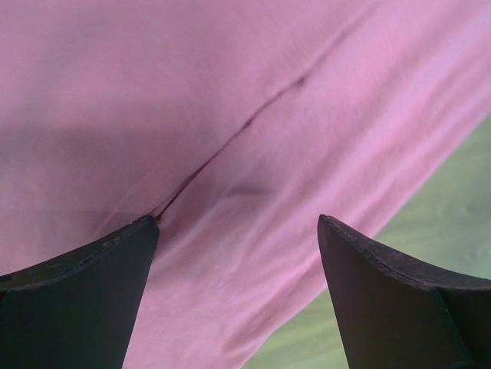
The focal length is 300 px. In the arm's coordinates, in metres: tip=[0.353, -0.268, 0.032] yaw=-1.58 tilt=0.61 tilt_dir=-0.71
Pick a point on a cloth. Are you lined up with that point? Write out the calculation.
Cloth: pixel (248, 118)
Going straight down, the gripper lands at: (226, 209)
Error right in the image: about 0.014 m
Error up in the image: about 0.047 m
Image right, in the arm's axes = (cos(yaw), sin(yaw)) = (cos(-1.58), sin(-1.58)) = (-0.009, -1.000)
Image up, in the arm's axes = (-sin(yaw), cos(yaw)) = (1.000, -0.009)
Move = error right * image right + error up * image up = 0.014 * (-0.009, -1.000) + 0.047 * (1.000, -0.009) = (0.047, -0.014) m
Target = tip + move = (0.353, -0.268) + (0.047, -0.014) = (0.400, -0.282) m
Distance to move = sqrt(0.047^2 + (-0.014)^2) = 0.049 m
Lined up (within 0.02 m)? 0.049 >= 0.02, so no
